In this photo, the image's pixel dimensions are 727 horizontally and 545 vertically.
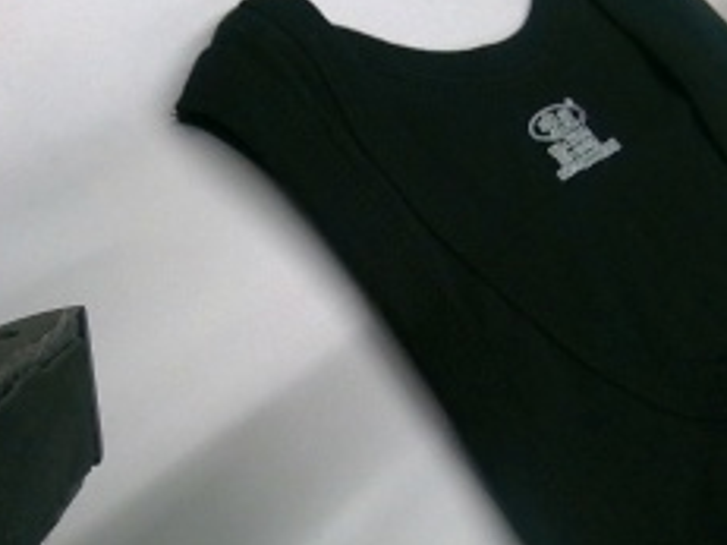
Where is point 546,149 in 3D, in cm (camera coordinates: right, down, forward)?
(5.5, -3.7, 20.5)

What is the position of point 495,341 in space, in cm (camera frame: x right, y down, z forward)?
(3.3, 1.7, 17.0)

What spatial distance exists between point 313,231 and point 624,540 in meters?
0.104

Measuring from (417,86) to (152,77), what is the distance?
0.240 ft

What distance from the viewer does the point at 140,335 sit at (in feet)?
0.479

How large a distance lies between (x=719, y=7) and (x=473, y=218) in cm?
17.2

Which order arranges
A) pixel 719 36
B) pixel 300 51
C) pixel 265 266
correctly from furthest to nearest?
pixel 719 36
pixel 300 51
pixel 265 266

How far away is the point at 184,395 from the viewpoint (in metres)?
0.144

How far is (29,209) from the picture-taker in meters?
0.150

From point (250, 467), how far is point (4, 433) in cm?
7.8

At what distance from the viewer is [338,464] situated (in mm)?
147

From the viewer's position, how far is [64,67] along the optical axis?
0.168 m

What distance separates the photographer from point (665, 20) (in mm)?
251

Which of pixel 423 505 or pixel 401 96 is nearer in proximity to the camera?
pixel 423 505

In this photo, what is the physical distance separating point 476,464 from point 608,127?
12.1 centimetres

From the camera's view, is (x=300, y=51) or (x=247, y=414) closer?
(x=247, y=414)

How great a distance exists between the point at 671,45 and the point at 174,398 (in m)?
0.213

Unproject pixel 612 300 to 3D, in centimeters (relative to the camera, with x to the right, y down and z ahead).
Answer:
(6.9, 0.8, 18.8)

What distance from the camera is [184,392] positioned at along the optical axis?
14.4cm

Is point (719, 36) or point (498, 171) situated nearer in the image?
point (498, 171)

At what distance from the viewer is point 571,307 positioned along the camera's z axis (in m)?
0.182

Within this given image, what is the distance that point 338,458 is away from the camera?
0.148m

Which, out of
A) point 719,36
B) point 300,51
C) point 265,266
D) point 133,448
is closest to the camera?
point 133,448
